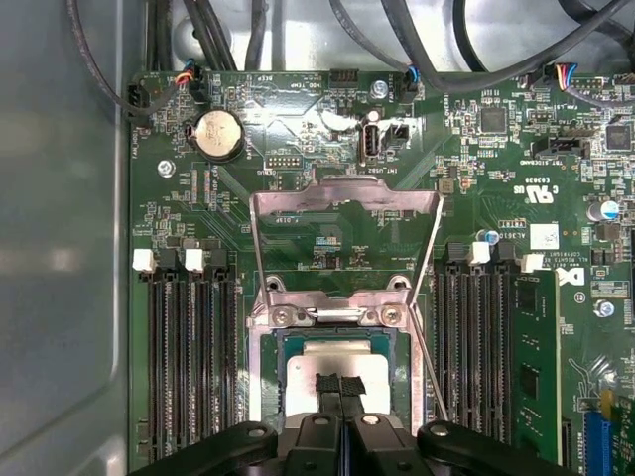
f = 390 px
### What distance separates the cpu at (306, 381) from the camera? Spell it out.
Sixteen centimetres.

### 30 centimetres — is the motherboard at (299, 119) closer than that to the camera?
Yes.

### Tell me the distance from the viewpoint to the thin latch lever at (429, 362). Spell it out.
Seventeen centimetres.

